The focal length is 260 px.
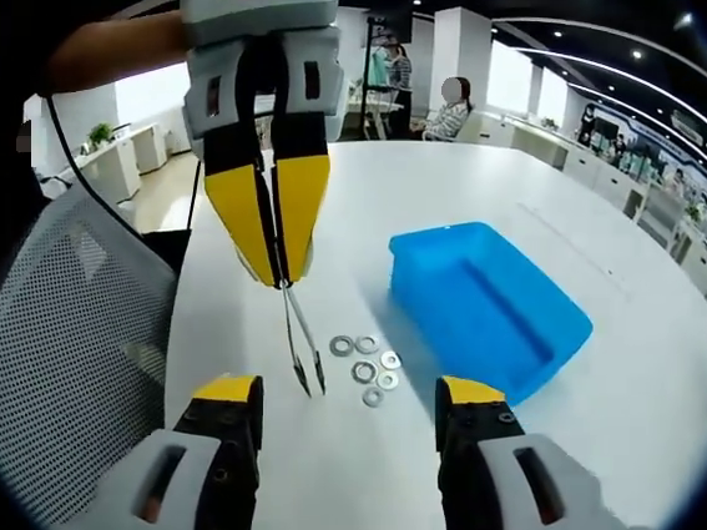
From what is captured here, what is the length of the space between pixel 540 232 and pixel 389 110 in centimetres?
205.1

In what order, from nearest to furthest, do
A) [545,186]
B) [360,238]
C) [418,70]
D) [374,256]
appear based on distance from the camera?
[374,256], [360,238], [545,186], [418,70]

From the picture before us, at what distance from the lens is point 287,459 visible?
129 mm

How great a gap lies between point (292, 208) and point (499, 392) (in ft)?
0.344

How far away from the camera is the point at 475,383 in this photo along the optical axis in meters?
0.092

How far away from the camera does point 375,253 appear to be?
11.72 inches

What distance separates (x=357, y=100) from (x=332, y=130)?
2.284 m

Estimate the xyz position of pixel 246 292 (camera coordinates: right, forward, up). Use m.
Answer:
(-0.105, 0.243, -0.027)

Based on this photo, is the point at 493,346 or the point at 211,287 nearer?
the point at 493,346

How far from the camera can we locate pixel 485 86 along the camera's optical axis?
10.733 ft

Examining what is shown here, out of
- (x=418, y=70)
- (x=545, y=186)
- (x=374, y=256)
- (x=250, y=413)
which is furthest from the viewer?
(x=418, y=70)

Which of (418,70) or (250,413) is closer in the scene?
(250,413)

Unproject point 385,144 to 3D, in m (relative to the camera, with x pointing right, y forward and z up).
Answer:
(0.096, 0.714, 0.355)

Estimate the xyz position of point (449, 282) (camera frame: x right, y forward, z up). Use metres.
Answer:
(0.099, 0.261, -0.018)

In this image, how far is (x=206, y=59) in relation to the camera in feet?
0.279

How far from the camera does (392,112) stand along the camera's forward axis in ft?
6.971

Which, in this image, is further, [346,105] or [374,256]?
[374,256]

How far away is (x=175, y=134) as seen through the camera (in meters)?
3.106

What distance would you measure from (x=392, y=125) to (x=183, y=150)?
343.4 cm

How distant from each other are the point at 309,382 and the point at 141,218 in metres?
2.605

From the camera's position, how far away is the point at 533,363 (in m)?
0.180

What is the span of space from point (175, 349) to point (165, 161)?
440.1cm

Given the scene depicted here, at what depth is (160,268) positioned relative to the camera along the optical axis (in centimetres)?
23.5
